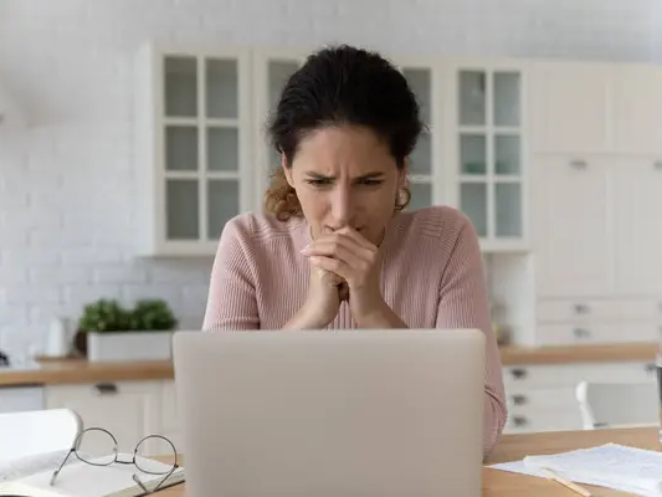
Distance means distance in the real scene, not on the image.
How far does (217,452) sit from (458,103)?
3.22 m

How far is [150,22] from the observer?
4.15 metres

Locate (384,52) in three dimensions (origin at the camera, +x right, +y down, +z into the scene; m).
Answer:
(0.23, -0.85, 4.37)

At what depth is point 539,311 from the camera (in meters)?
4.18

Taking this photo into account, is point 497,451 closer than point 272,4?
Yes

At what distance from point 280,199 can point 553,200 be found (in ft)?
7.86

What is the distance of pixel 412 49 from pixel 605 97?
860 mm

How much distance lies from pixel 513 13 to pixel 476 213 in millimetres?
1015

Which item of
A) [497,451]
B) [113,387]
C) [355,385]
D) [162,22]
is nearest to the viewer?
[355,385]

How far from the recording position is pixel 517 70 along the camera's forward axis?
4.18 meters

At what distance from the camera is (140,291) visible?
4132 millimetres

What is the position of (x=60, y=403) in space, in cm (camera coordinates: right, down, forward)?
(-93, 53, 347)

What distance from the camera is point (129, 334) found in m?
3.73

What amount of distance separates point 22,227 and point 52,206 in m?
0.14

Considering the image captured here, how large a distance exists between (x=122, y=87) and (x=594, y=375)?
87.8 inches

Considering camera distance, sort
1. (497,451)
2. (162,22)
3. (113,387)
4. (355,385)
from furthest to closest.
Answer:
1. (162,22)
2. (113,387)
3. (497,451)
4. (355,385)

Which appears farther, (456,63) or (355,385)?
(456,63)

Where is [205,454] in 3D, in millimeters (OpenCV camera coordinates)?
(-141, 232, 1137)

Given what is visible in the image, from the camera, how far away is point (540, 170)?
166 inches

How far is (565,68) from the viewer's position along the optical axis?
13.9 feet

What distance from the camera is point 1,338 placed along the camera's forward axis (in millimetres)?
3965

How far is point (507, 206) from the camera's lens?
424 cm

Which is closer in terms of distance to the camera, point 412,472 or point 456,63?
point 412,472
